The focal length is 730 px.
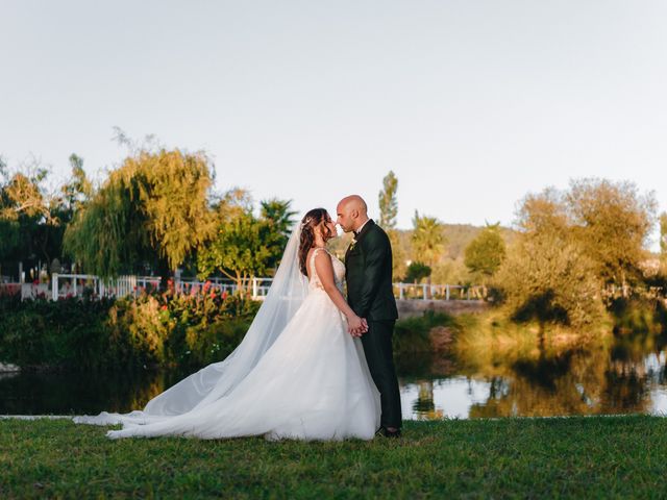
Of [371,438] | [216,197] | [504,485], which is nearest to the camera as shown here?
[504,485]

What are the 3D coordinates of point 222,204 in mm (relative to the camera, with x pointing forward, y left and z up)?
(27016, 4104, 1676)

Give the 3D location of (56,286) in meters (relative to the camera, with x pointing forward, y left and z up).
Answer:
(22.41, 8.49, -1.13)

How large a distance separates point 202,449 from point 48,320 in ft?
52.1

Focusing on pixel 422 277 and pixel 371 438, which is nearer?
pixel 371 438

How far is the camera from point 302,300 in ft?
22.0

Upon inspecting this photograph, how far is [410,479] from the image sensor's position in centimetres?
462

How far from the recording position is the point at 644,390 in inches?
624

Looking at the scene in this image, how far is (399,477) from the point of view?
4.72m

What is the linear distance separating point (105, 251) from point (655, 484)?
20.9 meters

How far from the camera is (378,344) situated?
6199 millimetres

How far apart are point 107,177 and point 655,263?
3054cm

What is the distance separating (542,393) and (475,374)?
362 centimetres

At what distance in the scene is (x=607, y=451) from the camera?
5641 millimetres

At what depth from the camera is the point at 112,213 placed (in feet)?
76.6

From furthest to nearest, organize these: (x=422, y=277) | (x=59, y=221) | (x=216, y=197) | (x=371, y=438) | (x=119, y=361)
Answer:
1. (x=422, y=277)
2. (x=59, y=221)
3. (x=216, y=197)
4. (x=119, y=361)
5. (x=371, y=438)

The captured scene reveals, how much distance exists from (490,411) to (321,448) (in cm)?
816

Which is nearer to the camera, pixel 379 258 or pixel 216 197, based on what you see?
pixel 379 258

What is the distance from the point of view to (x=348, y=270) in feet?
20.9

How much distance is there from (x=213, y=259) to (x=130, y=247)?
2991 mm

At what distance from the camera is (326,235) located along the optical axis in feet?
21.2

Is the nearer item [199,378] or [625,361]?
[199,378]

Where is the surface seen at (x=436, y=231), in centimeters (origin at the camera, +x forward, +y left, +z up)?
(6938, -975, 173)
